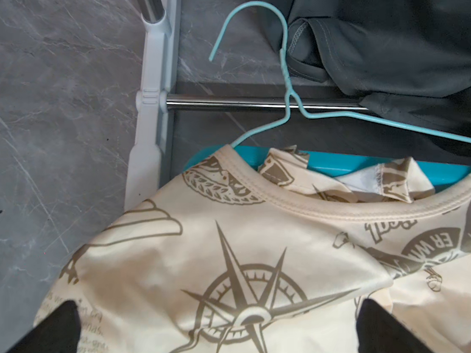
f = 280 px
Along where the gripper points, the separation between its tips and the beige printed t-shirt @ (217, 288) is 2.4 in.
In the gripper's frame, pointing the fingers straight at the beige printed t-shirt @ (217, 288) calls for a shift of 0.1 in to the left and 2.5 in down.
